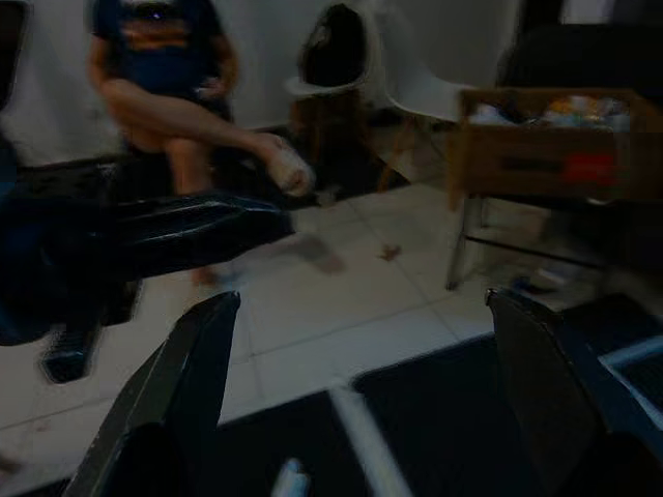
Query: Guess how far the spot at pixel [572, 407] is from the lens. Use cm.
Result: Roughly 7.3 cm from the viewpoint.
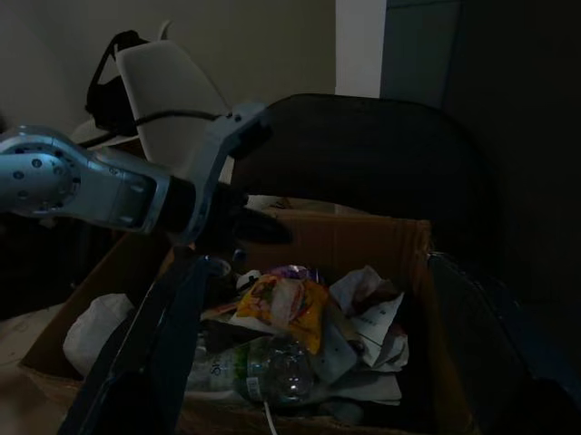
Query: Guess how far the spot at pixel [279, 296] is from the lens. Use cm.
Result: Roughly 38.8 cm from the viewpoint.
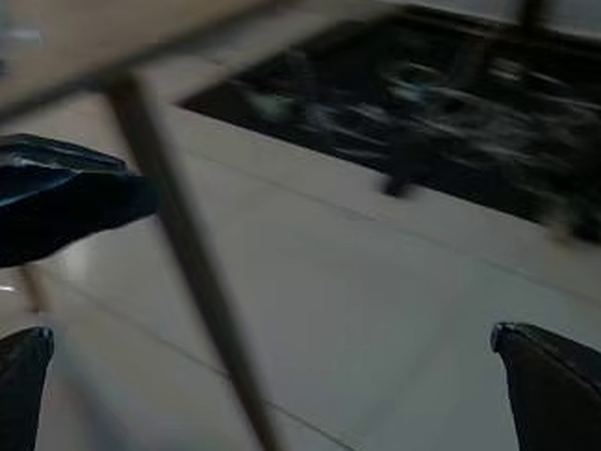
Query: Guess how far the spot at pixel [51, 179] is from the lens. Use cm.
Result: Roughly 18.9 cm from the viewpoint.
